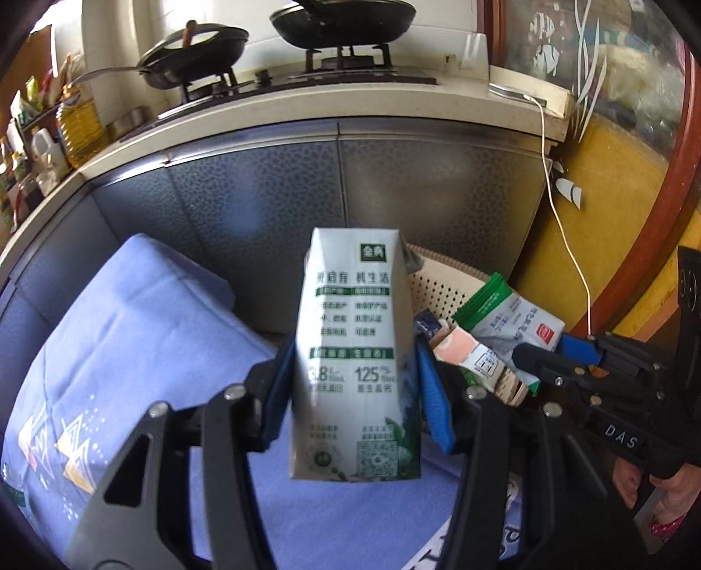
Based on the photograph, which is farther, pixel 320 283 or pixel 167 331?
pixel 167 331

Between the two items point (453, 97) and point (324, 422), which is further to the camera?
point (453, 97)

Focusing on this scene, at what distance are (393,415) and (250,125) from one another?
43.6cm

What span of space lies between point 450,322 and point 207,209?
536mm

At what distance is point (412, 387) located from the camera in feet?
0.313

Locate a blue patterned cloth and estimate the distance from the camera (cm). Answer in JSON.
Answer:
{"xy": [131, 350], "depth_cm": 17.3}

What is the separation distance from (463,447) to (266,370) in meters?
0.071

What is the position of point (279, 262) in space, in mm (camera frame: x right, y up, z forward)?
(-175, 35, 613)

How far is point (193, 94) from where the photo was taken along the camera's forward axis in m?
0.485

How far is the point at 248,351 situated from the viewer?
181 mm

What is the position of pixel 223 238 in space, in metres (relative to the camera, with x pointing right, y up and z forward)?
(-0.305, 0.092, 0.574)

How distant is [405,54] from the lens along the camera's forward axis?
60.9 cm

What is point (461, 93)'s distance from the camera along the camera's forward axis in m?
0.297

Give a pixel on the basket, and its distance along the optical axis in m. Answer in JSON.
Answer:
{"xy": [443, 280], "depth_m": 0.395}

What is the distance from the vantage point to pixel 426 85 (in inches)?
13.23

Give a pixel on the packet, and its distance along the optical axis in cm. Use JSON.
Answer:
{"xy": [508, 319], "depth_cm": 15.5}

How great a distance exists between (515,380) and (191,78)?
881 mm

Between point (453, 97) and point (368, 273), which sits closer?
point (368, 273)

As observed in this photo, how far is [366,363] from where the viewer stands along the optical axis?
3.70 inches

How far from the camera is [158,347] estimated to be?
0.176 metres
